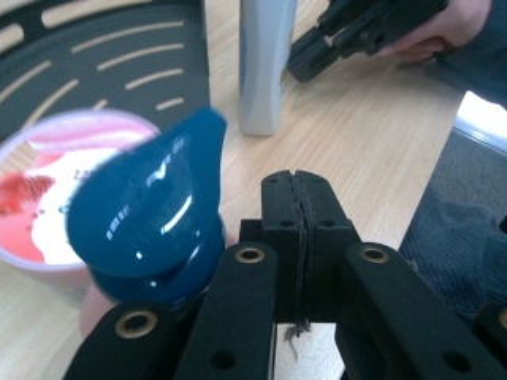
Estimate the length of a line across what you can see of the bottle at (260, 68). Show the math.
Real span ~ 3.0 cm
Opposite edges: (240, 68), (284, 68)
Span in the image = 284 - 240 = 44 px
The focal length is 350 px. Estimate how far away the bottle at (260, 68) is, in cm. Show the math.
Depth = focal length * real span / span in the image = 350 * 3.0 / 44 = 23.9 cm
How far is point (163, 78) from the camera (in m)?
0.319
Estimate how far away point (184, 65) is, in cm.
33.0
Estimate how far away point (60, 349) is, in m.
0.190
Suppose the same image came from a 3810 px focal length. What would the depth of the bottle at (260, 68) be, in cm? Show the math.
Depth = focal length * real span / span in the image = 3810 * 3.0 / 44 = 259.8 cm
